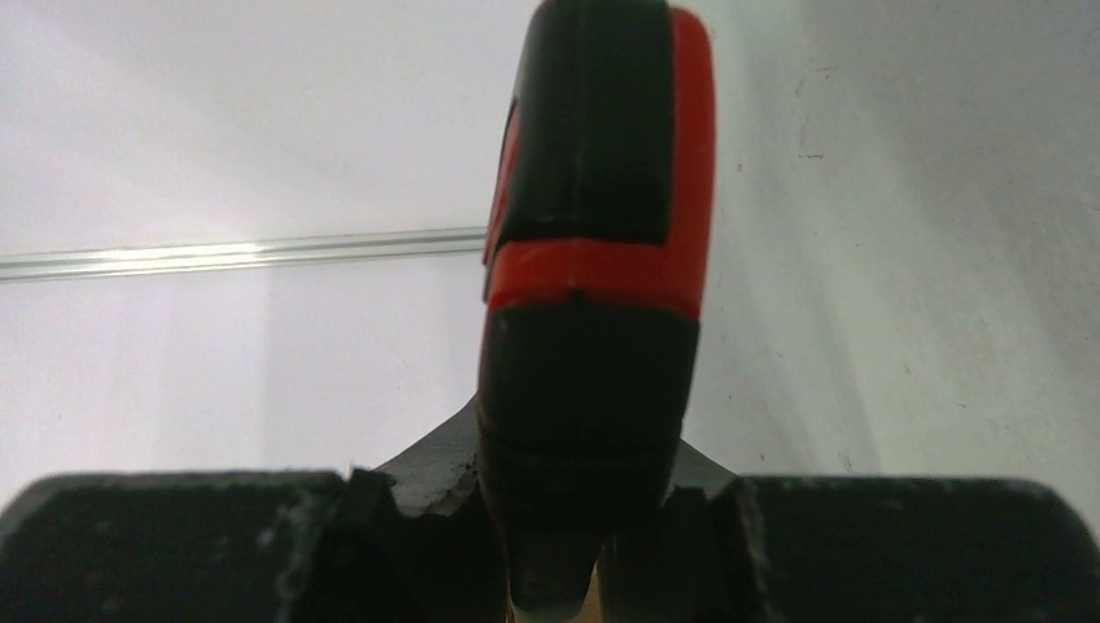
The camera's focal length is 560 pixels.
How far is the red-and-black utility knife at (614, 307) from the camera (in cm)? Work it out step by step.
Physical size ≈ 2.2 cm
Opposite edges: (485, 294), (698, 316)
Apparent size = √((698 − 485)² + (316 − 294)²) = 214 px
Depth = focal length × physical size ÷ apparent size = 560 × 2.2 ÷ 214 = 5.8 cm
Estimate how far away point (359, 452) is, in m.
0.758
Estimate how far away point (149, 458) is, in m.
0.736
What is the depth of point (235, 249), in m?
0.818
